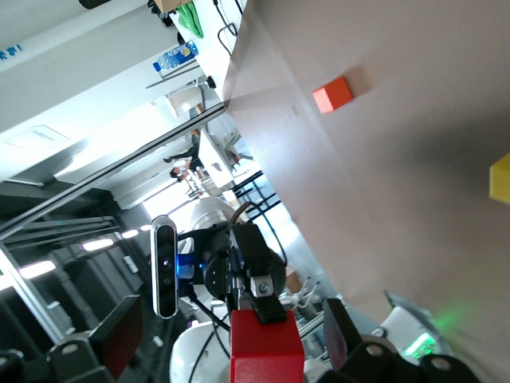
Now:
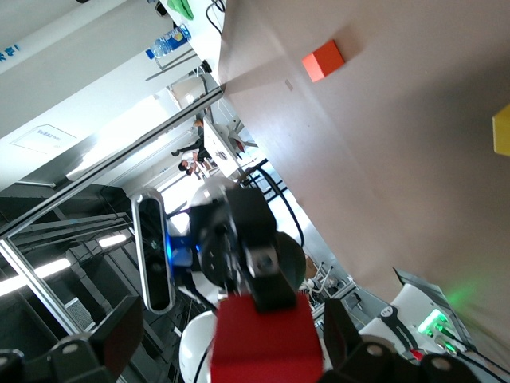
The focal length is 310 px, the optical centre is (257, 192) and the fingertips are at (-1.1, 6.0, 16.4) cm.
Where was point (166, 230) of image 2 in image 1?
[177, 252]
